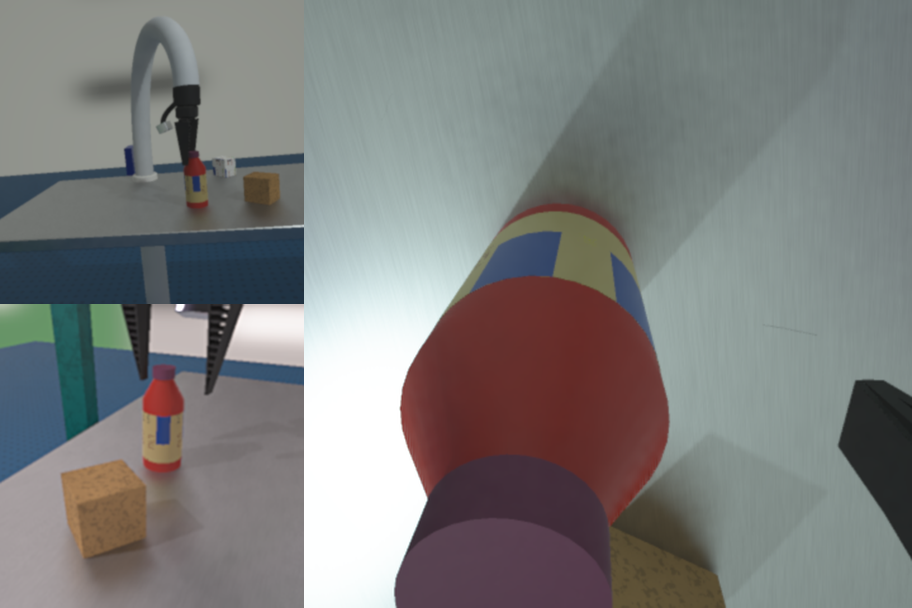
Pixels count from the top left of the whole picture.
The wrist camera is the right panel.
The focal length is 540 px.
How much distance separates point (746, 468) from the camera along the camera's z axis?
0.24m

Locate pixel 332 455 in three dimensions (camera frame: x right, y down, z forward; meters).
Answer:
(-0.122, 0.067, 0.231)

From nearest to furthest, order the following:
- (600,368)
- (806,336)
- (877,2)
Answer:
1. (600,368)
2. (877,2)
3. (806,336)

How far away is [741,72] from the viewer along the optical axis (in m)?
0.18

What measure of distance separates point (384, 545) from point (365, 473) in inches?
1.66

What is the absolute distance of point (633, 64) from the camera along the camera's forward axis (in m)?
0.18

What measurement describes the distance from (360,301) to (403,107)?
7.6cm

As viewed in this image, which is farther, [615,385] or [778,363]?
[778,363]

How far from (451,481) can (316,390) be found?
0.17 meters

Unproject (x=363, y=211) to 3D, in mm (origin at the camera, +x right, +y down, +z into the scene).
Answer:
(-90, -34, 192)

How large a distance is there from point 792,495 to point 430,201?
19.7cm

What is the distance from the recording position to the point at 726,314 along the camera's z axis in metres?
0.21

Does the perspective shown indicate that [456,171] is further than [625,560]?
No

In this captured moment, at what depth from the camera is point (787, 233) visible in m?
0.20

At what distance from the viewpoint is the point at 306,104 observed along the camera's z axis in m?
0.18

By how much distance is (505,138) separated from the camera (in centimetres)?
18.5

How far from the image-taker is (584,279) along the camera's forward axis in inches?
4.73
